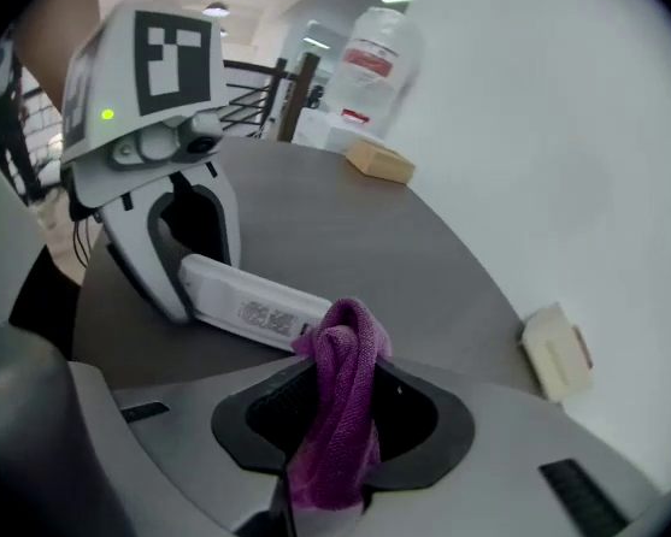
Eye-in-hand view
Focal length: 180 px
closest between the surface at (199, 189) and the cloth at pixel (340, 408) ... cloth at pixel (340, 408)
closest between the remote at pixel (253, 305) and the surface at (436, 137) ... remote at pixel (253, 305)
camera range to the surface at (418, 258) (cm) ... 32.9
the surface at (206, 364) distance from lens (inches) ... 4.5
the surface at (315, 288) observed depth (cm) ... 20.0
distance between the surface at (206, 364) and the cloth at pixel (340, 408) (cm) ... 10.9
